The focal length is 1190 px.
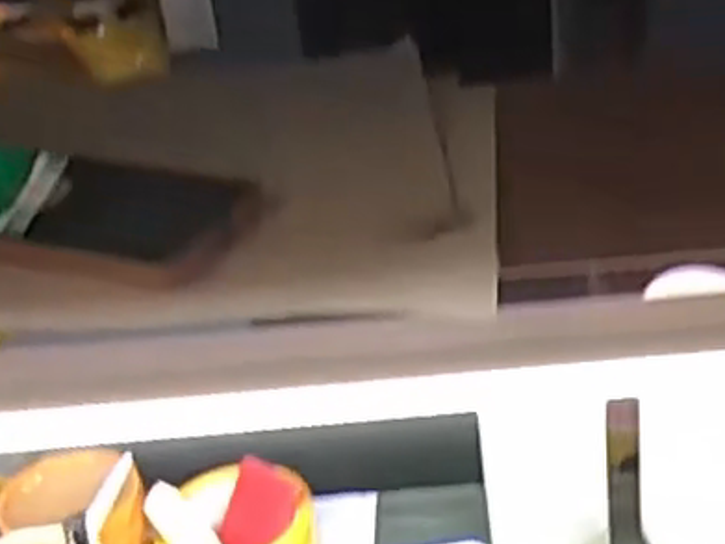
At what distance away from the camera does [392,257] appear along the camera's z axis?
45.7 centimetres

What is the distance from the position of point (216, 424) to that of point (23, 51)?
60.17 inches

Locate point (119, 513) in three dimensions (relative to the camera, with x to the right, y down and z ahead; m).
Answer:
(-0.143, 0.143, 0.718)

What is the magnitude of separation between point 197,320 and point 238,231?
4.3 centimetres

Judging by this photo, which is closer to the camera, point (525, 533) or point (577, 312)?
point (577, 312)

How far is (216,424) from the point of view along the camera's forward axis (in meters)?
0.644

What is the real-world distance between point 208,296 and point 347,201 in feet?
0.241

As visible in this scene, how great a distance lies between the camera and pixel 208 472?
768mm

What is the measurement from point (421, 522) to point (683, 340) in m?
0.381

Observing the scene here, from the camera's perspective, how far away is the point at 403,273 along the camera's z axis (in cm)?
45.0

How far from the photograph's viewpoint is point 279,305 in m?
0.448

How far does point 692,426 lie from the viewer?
0.714m

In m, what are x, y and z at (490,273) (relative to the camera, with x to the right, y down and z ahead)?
(0.048, 0.001, 0.442)

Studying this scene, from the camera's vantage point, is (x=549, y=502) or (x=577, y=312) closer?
(x=577, y=312)

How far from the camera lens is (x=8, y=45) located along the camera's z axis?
2021mm

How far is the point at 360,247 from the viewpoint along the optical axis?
462 mm

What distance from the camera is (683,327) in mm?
468

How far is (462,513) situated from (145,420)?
27.4cm

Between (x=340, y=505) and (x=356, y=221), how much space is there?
1.286 feet

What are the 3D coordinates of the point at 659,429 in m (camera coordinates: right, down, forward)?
(0.183, 0.097, 0.717)

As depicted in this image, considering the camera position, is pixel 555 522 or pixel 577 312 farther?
pixel 555 522
